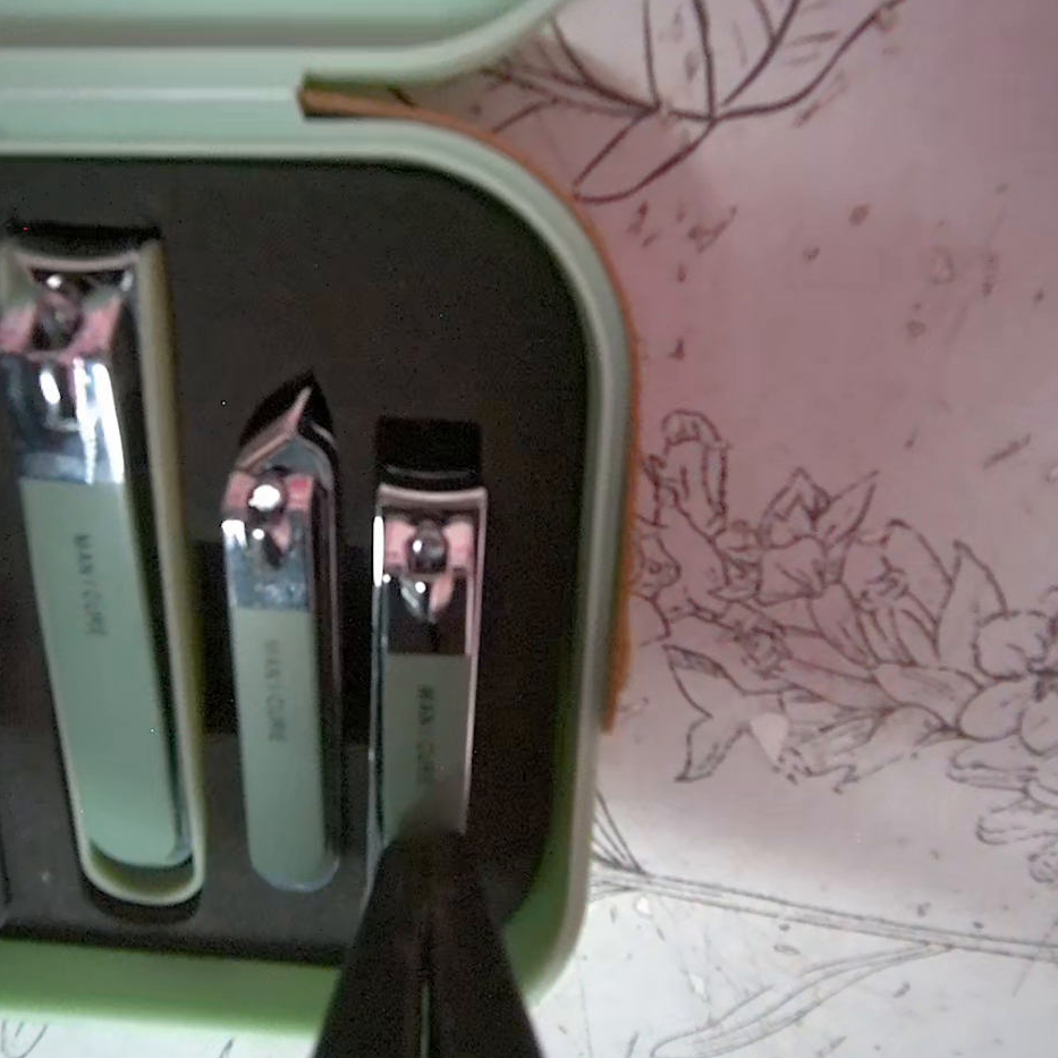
1. Would you mind estimating how wide the small clipper at 277,504 is?
About 13 mm
2. Depth of the small clipper at 277,504 from the viewer?
About 87 mm
3. Sanity check: how long is the small clipper at 277,504 really?
About 62 mm
